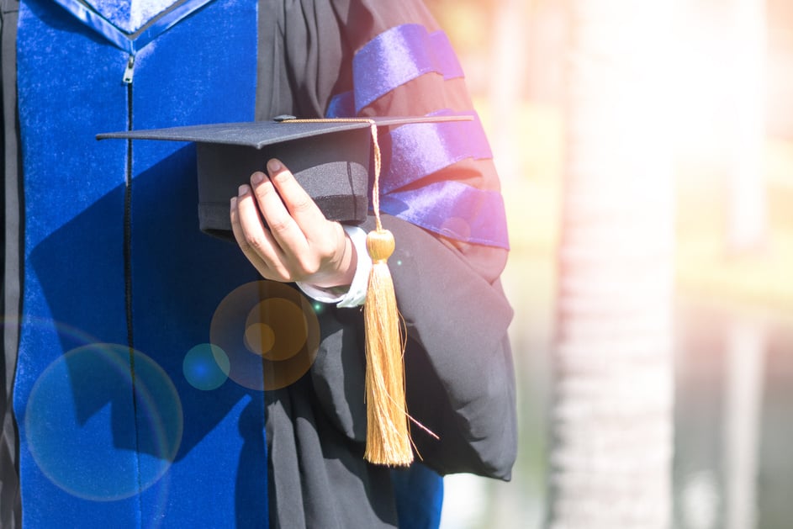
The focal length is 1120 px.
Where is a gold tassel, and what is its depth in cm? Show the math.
Position in the image: (383, 349)
Endpoints: (373, 124), (388, 462)
Size in pixels = √((388 − 373)² + (462 − 124)²) = 338 px
Physical size ≈ 28.5 cm
Distance = focal length × physical size ÷ size in pixels = 1120 × 28.5 ÷ 338 = 94.4 cm
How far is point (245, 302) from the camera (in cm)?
101.6
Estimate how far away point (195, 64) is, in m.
1.005
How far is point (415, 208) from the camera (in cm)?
100.5
